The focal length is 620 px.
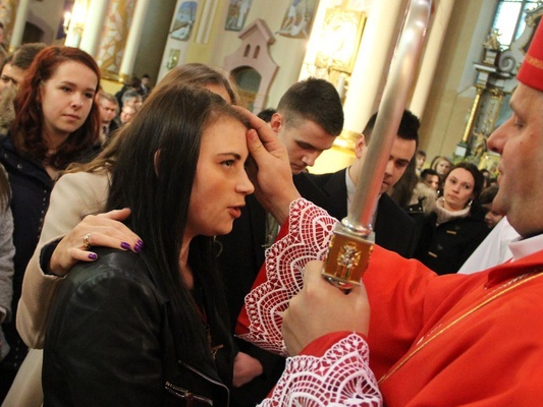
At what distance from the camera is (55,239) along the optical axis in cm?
165

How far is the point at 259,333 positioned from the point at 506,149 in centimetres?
86

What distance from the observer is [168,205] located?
156cm

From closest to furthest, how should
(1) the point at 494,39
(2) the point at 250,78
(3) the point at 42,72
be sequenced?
(3) the point at 42,72
(1) the point at 494,39
(2) the point at 250,78

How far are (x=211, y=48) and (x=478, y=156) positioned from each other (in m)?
7.21

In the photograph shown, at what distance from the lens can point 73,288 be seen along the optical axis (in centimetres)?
134

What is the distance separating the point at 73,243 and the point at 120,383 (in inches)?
14.0

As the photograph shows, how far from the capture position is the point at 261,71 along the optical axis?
13975 millimetres

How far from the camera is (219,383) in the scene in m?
1.52

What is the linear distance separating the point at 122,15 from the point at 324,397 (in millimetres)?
12327

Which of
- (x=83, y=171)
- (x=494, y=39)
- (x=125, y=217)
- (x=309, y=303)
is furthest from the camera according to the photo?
(x=494, y=39)

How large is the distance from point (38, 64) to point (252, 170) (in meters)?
1.65

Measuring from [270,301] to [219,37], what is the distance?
1435 cm

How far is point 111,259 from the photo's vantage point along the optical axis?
137 centimetres

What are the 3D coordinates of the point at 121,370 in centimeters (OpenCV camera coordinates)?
(-31, 35, 129)

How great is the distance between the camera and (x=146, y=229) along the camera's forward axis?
154cm

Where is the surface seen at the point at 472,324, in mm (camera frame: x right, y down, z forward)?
(338, 204, 1061)

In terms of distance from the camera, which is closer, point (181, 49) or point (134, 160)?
point (134, 160)

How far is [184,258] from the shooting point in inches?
71.4

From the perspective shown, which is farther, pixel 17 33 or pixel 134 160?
pixel 17 33

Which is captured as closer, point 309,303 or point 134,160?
point 309,303

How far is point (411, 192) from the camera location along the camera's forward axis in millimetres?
5161

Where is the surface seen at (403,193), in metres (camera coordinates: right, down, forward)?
(1.08, -0.08, 5.10)
